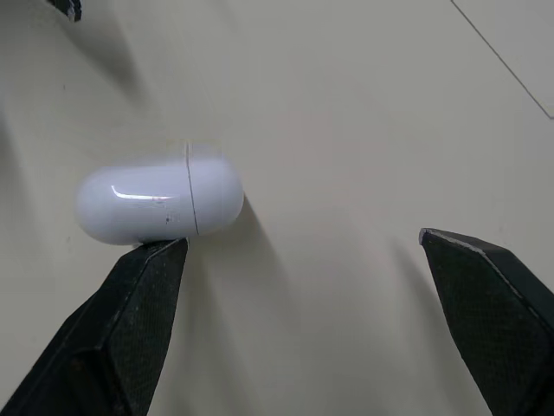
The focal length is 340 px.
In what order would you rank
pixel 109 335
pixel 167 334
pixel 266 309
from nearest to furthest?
1. pixel 109 335
2. pixel 167 334
3. pixel 266 309

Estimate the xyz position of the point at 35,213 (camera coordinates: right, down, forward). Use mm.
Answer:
(-82, 1, 114)

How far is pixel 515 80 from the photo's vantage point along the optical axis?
0.187 m

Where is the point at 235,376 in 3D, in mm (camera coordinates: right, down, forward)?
(-13, 50, 101)

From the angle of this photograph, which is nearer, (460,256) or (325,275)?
(460,256)

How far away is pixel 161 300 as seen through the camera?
0.077 metres

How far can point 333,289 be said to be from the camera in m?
0.117

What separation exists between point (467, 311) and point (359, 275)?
0.148ft

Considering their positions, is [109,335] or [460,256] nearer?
[109,335]

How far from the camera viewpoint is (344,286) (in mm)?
118

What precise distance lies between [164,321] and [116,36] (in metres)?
0.138

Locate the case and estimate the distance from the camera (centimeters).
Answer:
[161,203], 8.6 centimeters

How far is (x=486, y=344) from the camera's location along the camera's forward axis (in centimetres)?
7.0

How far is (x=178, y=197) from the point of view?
0.285 ft

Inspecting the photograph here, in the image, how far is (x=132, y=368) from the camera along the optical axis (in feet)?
0.206

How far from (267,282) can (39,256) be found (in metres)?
0.074

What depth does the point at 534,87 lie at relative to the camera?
18.6 centimetres
